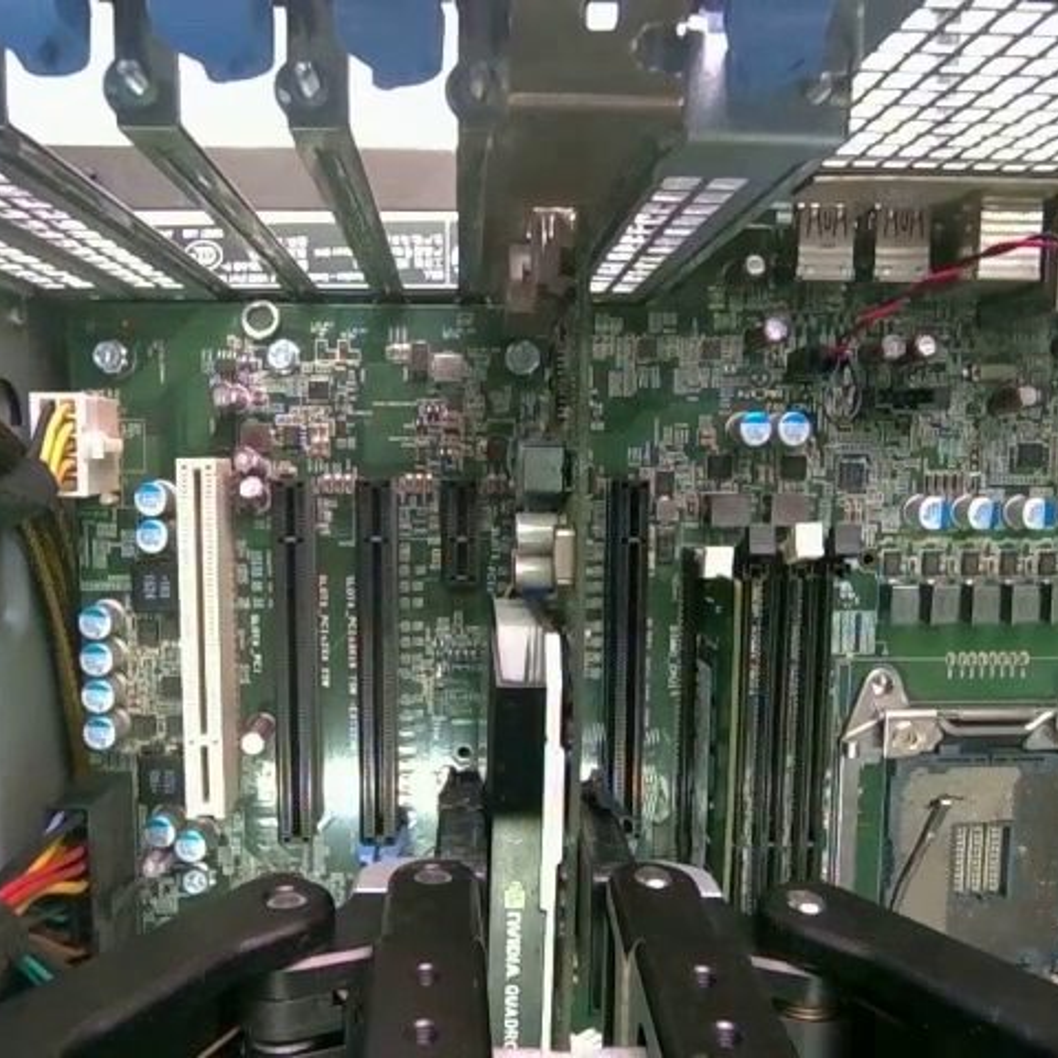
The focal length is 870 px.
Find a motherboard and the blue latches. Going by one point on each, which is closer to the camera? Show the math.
Motherboard: pixel (444, 395), depth ≈ 21.3 cm
Blue latches: pixel (199, 34), depth ≈ 9.3 cm
Comparison: 9.3 < 21.3
Closer to the camera: blue latches
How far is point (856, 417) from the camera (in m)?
0.216
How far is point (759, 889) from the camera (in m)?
0.224
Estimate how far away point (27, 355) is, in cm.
20.4
